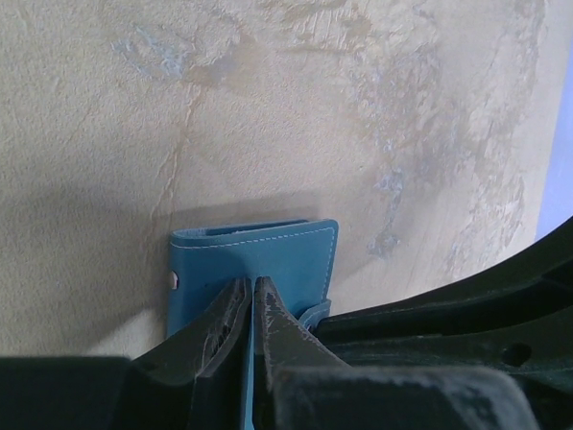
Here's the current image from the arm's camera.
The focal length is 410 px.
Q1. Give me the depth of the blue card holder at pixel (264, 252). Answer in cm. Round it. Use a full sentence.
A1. From the viewpoint of this photo, the blue card holder at pixel (264, 252) is 16 cm away.

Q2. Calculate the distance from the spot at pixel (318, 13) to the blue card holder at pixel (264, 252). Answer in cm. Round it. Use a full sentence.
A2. The distance from the spot at pixel (318, 13) to the blue card holder at pixel (264, 252) is 10 cm.

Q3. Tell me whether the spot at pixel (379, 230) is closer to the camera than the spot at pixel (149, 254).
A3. No.

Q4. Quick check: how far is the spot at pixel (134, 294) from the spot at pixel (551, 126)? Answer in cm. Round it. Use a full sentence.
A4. The spot at pixel (134, 294) and the spot at pixel (551, 126) sit about 49 cm from each other.

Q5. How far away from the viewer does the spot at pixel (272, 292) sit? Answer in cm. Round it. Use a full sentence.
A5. The camera depth at the spot at pixel (272, 292) is 12 cm.

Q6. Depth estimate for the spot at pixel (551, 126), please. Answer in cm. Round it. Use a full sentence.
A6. The estimated depth of the spot at pixel (551, 126) from the camera is 46 cm.

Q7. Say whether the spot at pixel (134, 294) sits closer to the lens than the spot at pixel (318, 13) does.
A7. Yes.

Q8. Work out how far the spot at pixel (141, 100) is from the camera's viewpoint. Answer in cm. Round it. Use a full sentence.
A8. The distance from the camera to the spot at pixel (141, 100) is 13 cm.

